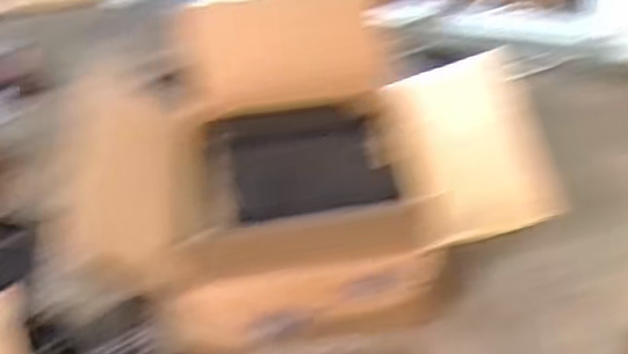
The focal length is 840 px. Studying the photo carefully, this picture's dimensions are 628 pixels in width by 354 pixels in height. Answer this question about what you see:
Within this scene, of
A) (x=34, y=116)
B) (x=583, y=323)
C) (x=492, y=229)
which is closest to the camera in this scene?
(x=492, y=229)

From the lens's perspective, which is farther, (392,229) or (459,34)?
(459,34)

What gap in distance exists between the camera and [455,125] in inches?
39.91

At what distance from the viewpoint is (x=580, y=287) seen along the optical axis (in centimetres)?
109.9

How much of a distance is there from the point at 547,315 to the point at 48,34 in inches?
35.84

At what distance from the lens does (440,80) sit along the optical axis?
1056 millimetres

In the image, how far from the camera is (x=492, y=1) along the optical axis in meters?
1.291

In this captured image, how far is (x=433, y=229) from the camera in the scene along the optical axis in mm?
913

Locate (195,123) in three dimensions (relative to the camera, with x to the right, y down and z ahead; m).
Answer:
(-0.156, -0.072, 1.138)

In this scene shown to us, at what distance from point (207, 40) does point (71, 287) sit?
0.367 meters

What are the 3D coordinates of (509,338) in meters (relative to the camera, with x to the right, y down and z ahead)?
(0.246, 0.204, 1.051)

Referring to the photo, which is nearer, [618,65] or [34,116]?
[618,65]

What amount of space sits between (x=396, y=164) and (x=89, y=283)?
1.313 feet

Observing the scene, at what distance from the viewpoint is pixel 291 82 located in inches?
47.52

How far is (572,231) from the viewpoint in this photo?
1201 mm

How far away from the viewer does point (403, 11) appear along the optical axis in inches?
48.40

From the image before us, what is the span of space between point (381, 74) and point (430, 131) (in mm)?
231

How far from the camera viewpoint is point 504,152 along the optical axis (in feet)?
3.161

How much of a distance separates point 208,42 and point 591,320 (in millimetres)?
628

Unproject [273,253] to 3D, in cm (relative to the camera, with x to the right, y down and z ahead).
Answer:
(-4.2, 8.2, 91.4)

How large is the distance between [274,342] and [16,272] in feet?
1.272

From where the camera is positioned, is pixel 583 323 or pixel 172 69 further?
pixel 172 69

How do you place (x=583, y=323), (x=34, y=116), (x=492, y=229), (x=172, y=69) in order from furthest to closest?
(x=34, y=116) → (x=172, y=69) → (x=583, y=323) → (x=492, y=229)
